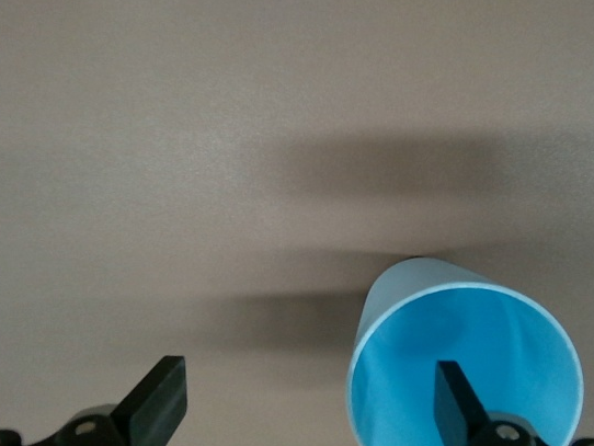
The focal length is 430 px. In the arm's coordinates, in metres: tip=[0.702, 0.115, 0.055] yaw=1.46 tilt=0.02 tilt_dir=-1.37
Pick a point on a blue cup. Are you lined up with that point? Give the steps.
Blue cup: pixel (430, 310)
Spot straight below the gripper: (320, 327)
Error right in the image ≈ 0.056 m
Error up in the image ≈ 0.008 m
Image right, in the arm's axes = (cos(yaw), sin(yaw)) = (cos(1.46), sin(1.46)) = (0.111, 0.994)
Image up, in the arm's axes = (-sin(yaw), cos(yaw)) = (-0.994, 0.111)
Move = error right · image right + error up · image up = 0.056 · (0.111, 0.994) + 0.008 · (-0.994, 0.111) = (-0.002, 0.057) m
New position = tip + move = (0.702, 0.115) + (-0.002, 0.057) = (0.700, 0.172) m
Distance to move = √((-0.002)² + 0.057²) = 0.057 m
Lined up (within 0.02 m)? 0.057 ≥ 0.02, so no
